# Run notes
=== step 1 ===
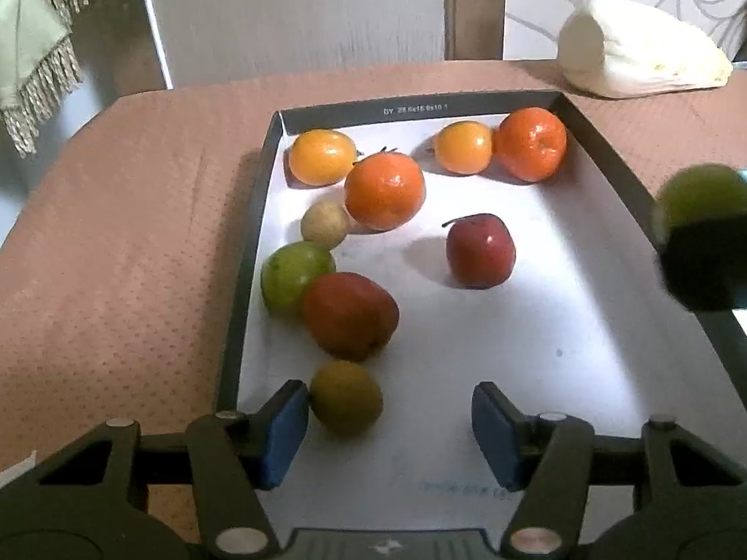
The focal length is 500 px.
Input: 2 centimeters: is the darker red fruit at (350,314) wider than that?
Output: Yes
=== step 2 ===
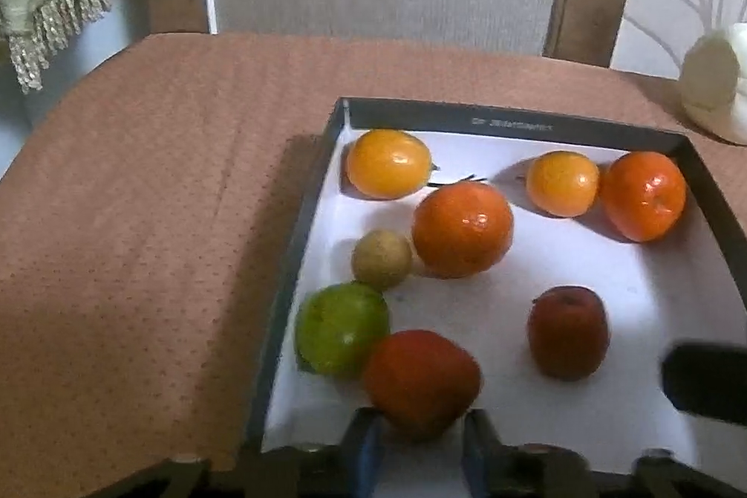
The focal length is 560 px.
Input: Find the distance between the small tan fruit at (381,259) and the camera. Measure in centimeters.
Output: Around 20.6 centimeters
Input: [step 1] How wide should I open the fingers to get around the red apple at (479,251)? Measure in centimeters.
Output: Around 2.9 centimeters
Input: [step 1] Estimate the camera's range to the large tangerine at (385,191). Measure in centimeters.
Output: Around 22.6 centimeters
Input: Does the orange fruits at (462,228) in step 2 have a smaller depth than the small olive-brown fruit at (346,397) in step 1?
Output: No
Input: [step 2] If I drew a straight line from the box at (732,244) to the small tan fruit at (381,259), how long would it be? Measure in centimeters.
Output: Around 14.4 centimeters
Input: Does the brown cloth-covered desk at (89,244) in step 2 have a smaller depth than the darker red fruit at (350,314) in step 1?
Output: No
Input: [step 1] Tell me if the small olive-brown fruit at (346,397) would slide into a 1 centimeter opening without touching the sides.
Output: No
